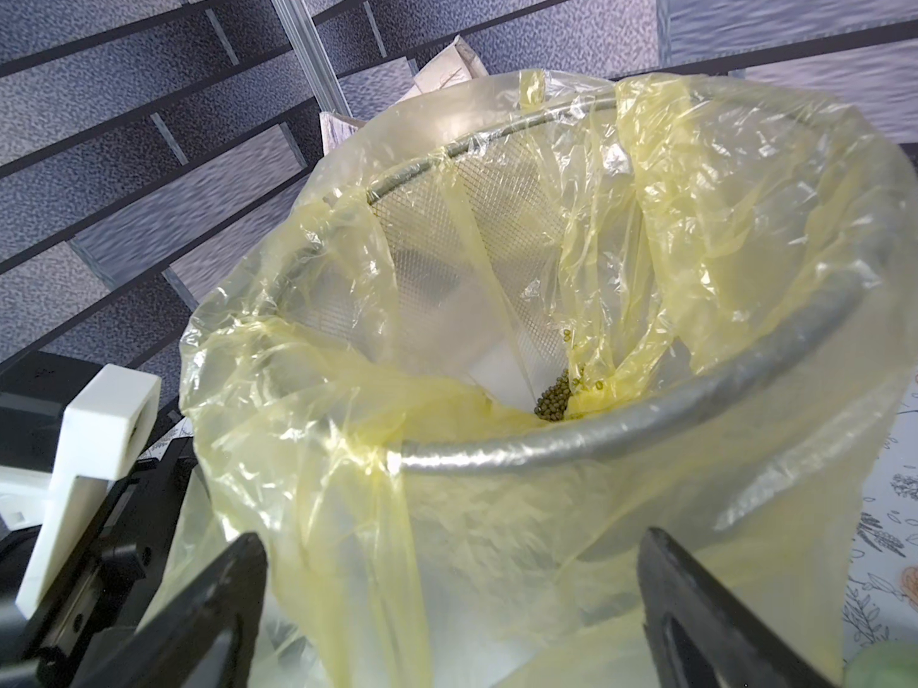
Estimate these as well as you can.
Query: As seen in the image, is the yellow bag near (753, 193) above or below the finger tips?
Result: Above.
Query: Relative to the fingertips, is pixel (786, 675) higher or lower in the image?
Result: Lower.
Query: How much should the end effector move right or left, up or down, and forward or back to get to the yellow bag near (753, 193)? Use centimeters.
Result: 12.9 cm right / 5.0 cm up / 12.1 cm forward.
